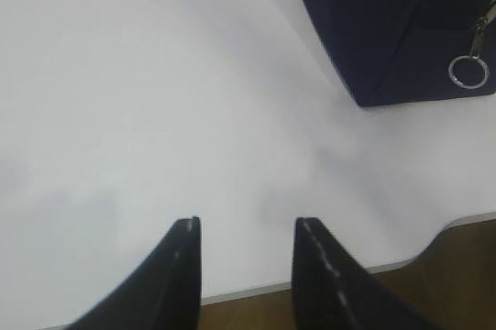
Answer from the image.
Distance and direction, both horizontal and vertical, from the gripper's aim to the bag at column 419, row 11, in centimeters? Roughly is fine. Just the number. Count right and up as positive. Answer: +11, +4
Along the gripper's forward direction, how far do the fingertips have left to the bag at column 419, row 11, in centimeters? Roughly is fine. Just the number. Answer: 19
